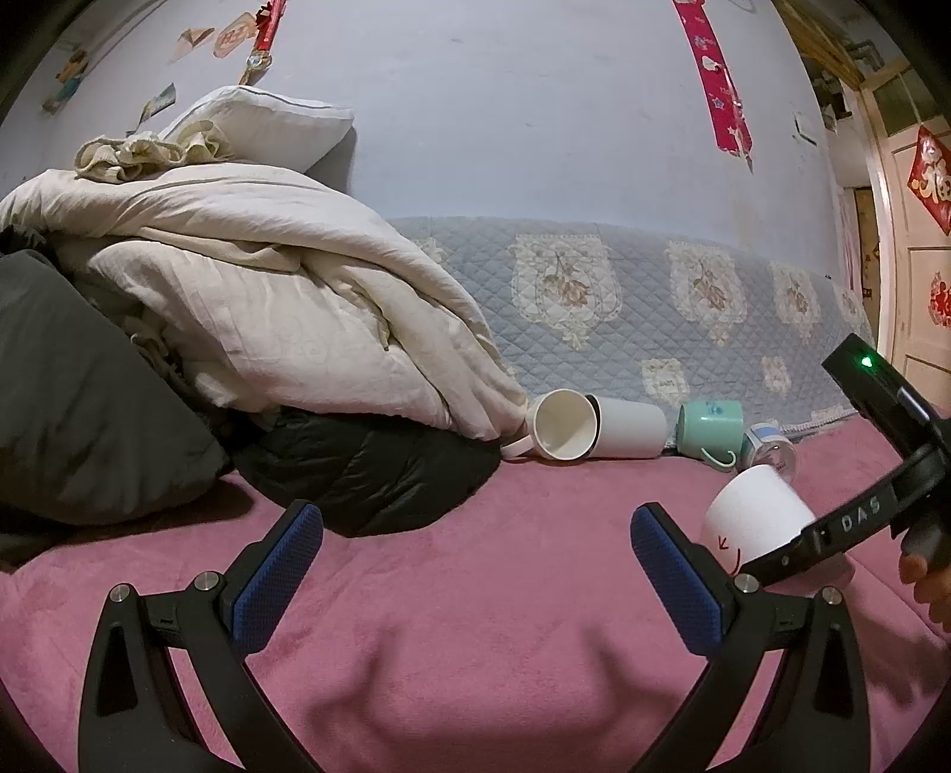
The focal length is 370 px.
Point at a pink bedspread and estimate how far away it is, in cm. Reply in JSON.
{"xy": [506, 634], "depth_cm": 17.1}
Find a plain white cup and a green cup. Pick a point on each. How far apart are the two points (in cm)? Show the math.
Plain white cup: pixel (559, 420), depth ~ 42.0 cm
Green cup: pixel (711, 427), depth ~ 41.4 cm
Offset in the image plane ~ 21.9 cm
Depth offset = 42.0 - 41.4 = 0.6 cm
Distance = sqrt(offset in the image plane**2 + depth offset**2) = sqrt(21.9**2 + 0.6**2) = 21.9 cm
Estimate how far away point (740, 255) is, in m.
0.56
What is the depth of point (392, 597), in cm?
20.0
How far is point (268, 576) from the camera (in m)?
0.07
